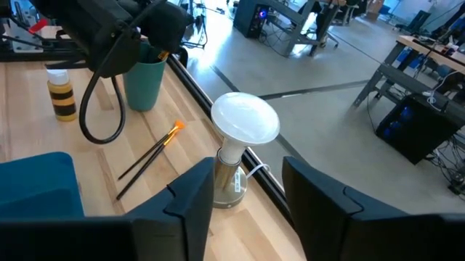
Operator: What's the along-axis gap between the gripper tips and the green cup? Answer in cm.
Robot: The gripper's remaining advance to be level with the green cup is 35.6 cm.
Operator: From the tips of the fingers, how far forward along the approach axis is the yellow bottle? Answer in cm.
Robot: The along-axis distance from the fingertips to the yellow bottle works out to 29.1 cm.
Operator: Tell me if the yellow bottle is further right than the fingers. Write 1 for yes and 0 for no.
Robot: 0
